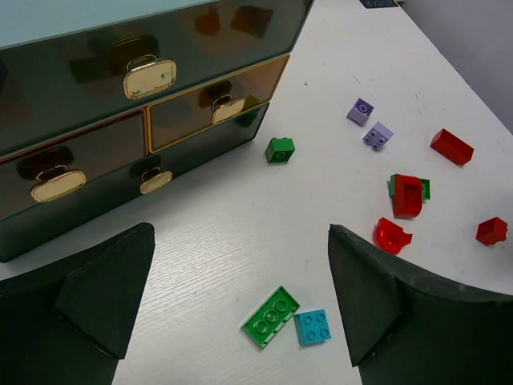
In the camera's frame, what displacement brings the flat green brick seen at <271, 317> to where the cyan brick seen at <313, 326> is? Give left/right, up/down and forward/back. Measure in centimetres. A rough figure will do. Right by 5 cm, down by 1 cm and back by 0 cm
Is the width of the cyan brick seen at <313, 326> larger than 2 cm? Yes
Is the flat green brick seen at <271, 317> narrow enough for fingers limited to a 8 cm opening? Yes
